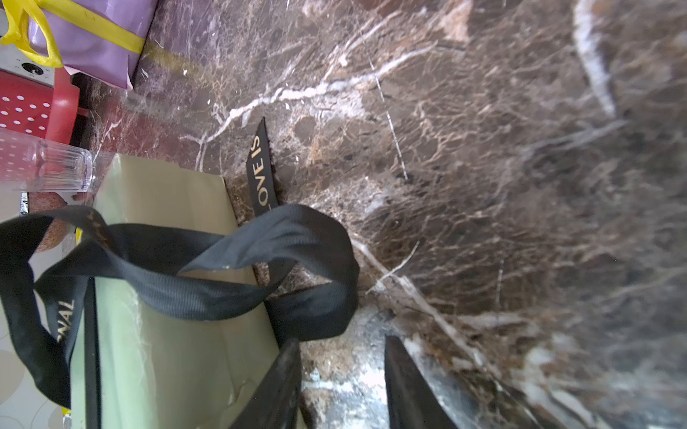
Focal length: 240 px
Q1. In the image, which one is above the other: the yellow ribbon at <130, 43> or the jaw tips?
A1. the yellow ribbon at <130, 43>

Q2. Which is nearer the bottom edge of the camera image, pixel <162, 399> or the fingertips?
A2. pixel <162, 399>

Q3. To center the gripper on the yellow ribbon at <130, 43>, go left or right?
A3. left

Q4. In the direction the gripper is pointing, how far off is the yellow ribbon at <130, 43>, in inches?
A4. 10.1

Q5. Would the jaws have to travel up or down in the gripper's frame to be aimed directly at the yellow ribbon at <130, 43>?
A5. up

